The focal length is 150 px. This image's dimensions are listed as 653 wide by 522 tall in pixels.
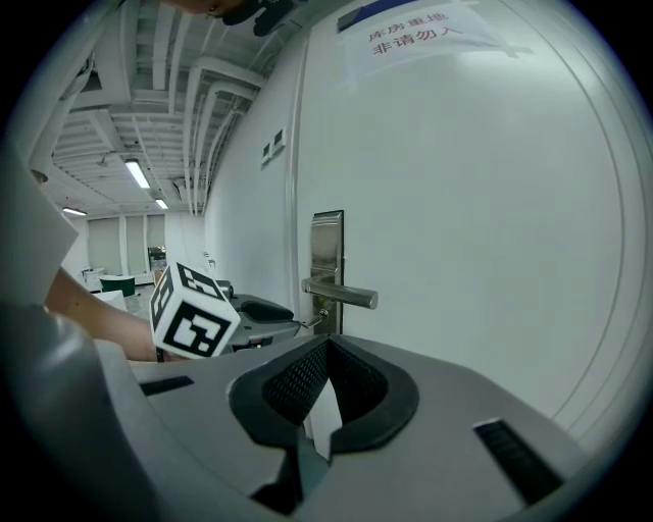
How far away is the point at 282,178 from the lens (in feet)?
1.659

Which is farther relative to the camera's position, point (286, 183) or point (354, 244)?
point (286, 183)

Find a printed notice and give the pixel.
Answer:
(408, 36)

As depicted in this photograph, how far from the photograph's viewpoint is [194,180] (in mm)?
2031

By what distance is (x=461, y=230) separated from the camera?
0.149 m

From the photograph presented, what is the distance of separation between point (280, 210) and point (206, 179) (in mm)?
2733

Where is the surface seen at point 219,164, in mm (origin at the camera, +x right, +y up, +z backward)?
(-1520, 1301, -1676)

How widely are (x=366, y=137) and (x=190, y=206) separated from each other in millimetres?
5223

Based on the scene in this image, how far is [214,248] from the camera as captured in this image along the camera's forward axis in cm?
215.4

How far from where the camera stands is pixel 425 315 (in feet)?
0.600

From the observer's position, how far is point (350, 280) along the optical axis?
261mm

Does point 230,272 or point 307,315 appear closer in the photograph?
point 307,315

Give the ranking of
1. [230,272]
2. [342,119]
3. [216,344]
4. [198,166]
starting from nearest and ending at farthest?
[216,344] < [342,119] < [230,272] < [198,166]

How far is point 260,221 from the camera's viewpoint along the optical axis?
65.7 cm

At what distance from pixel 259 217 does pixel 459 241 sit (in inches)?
28.33

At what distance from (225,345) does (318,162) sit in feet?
1.106

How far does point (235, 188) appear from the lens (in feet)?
3.351

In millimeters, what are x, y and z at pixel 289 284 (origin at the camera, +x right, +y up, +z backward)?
(-129, -88, -486)
